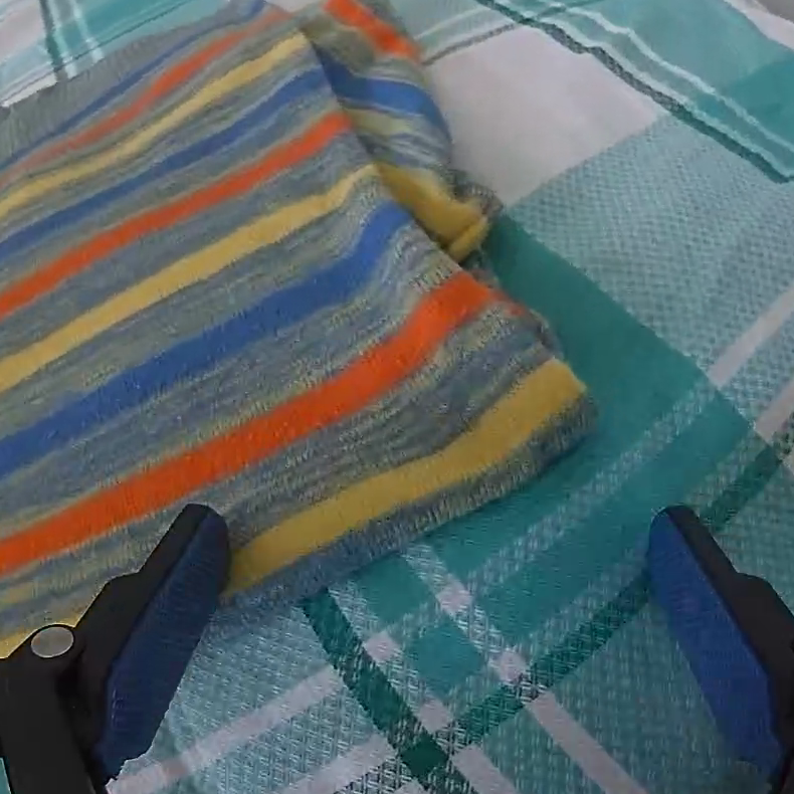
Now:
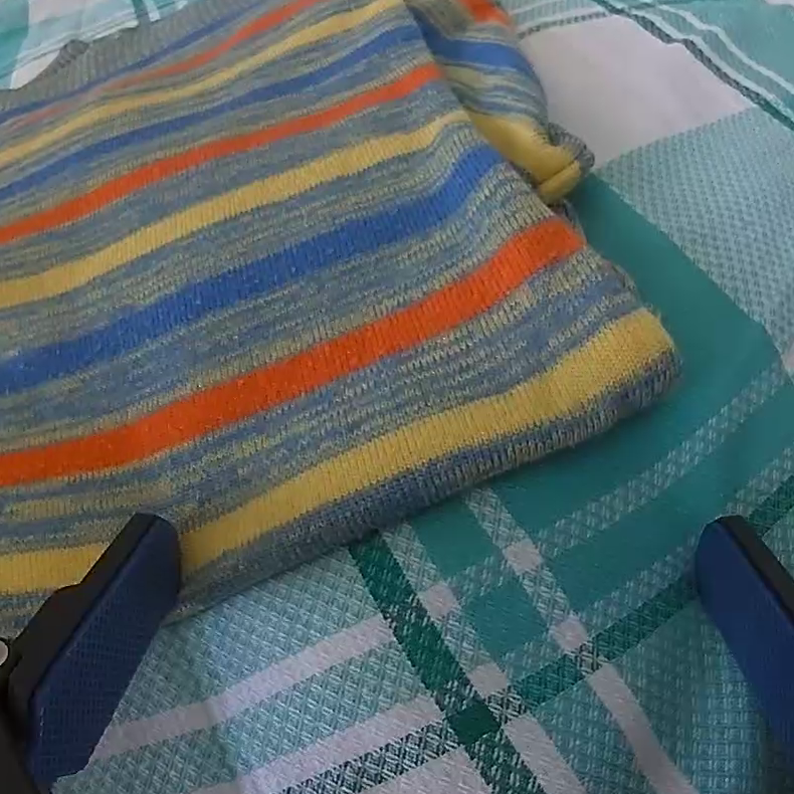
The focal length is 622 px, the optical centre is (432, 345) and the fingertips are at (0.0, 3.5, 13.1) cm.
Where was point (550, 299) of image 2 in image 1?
[464, 358]
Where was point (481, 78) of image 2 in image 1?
[389, 124]
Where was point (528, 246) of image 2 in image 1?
[439, 307]
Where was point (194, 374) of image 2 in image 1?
[144, 454]
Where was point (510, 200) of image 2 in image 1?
[417, 261]
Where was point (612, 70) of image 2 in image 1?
[522, 91]
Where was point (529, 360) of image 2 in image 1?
[452, 420]
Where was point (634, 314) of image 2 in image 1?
[546, 364]
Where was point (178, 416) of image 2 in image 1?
[133, 493]
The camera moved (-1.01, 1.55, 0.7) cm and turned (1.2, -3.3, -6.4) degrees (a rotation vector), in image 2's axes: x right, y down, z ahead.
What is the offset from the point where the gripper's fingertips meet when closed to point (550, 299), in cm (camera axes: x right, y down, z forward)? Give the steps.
In image 1: (464, 358)
Lens distortion: small
With the camera's turn undone = (464, 358) rotated by (-1.2, 3.3, 6.4) degrees = (498, 377)
Shift in y = 377 - 299 = 78 px
Pixels from centre = 377 - 345 = 32 px
Depth = (focal length * move down - pixels from centre * move ahead) / shift = (622 * 1.55 - 32 * 0.7) / 78 = (964.1 - 22.4) / 78 = 941.7 / 78 = 12.1 cm
Right of the camera = (x - centre x) * depth / focal length = (550 - 432) * 12.1 / 622 = 2.3 cm
Down from the camera = (y - centre y) * depth / focal length = (299 - 345) * 12.1 / 622 = -0.9 cm
From the fingertips = (right, down, depth) - fingertips = (2.3, -0.9, 12.1) - (0.0, 3.5, 13.1) = (2.3, -4.4, -1.0) cm
Between the fingers? no
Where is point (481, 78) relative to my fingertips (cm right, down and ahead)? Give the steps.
In image 1: (389, 124)
Lens distortion: too large to triangulate
Estimated depth: about 18.0 cm
Right of the camera: about 1.5 cm
Down from the camera: about -8.3 cm
From the fingertips = (right, down, depth) - fingertips = (1.5, -8.3, 18.0) - (0.0, 3.5, 13.1) = (1.5, -11.8, 4.9) cm
Between the fingers? no
